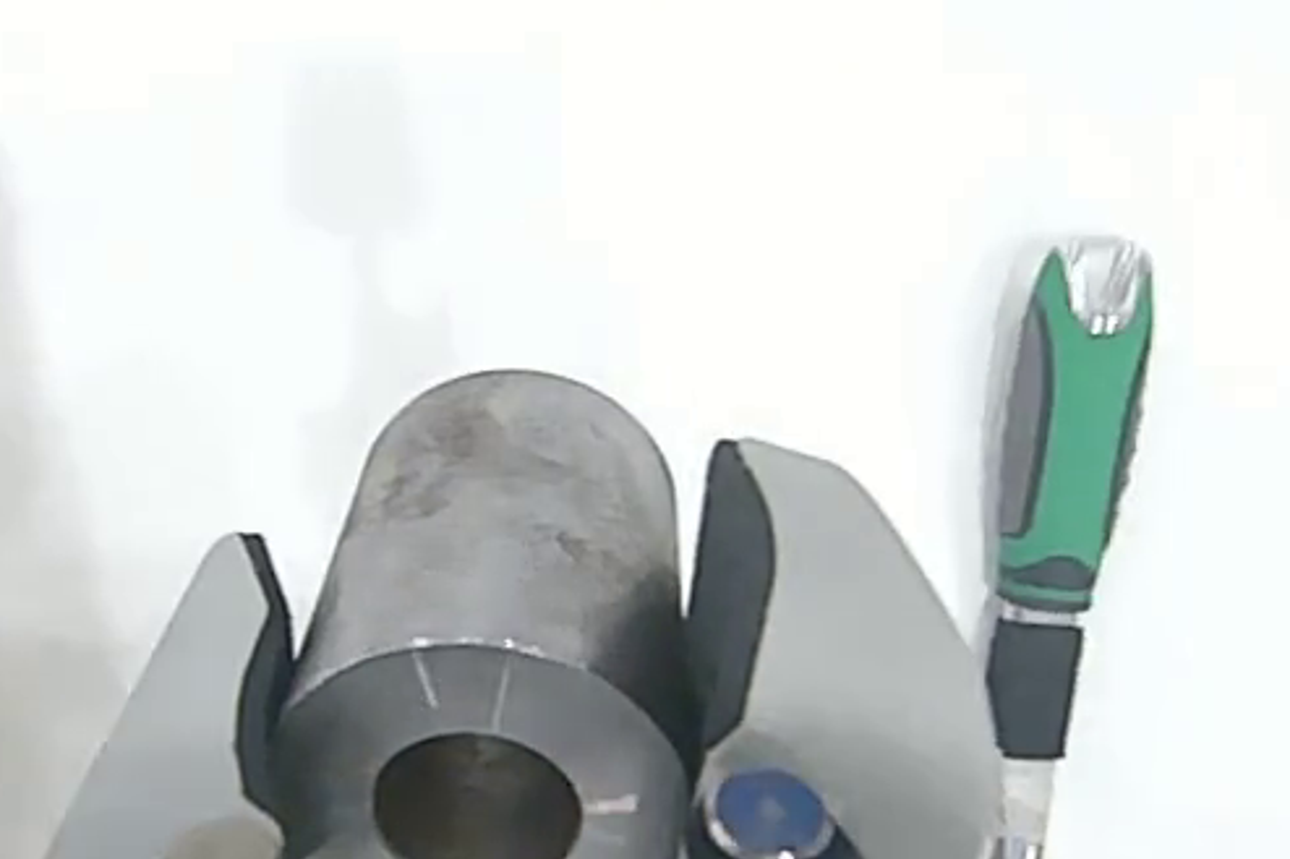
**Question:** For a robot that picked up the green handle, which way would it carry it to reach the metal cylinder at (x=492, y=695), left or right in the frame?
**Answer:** Left

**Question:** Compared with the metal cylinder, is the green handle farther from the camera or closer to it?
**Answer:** Farther

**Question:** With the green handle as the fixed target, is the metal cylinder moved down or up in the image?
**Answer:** Up

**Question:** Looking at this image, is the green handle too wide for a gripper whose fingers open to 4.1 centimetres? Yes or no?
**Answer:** No

